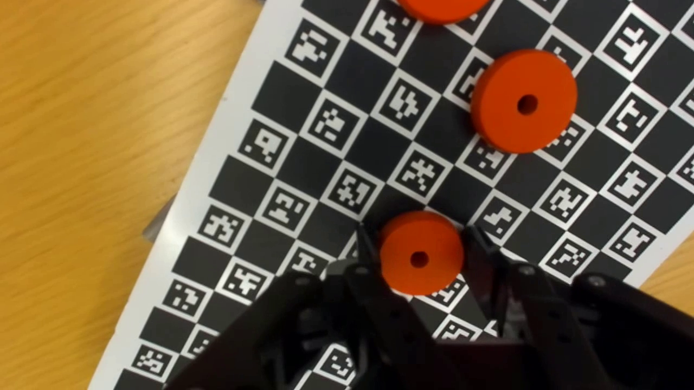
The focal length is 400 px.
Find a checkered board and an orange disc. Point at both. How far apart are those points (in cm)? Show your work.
Checkered board: at (340, 145), depth: about 15.5 cm
Orange disc: at (526, 90), depth: about 13.9 cm
Difference across the image: about 6.8 cm
Depth difference = 15.5 - 13.9 = 1.6 cm
Total distance = sqrt(difference across the image^2 + depth difference^2) = sqrt(6.8^2 + 1.6^2) = 7.0 cm
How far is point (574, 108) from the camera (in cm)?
14.3
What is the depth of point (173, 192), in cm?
18.1
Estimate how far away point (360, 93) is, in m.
0.148
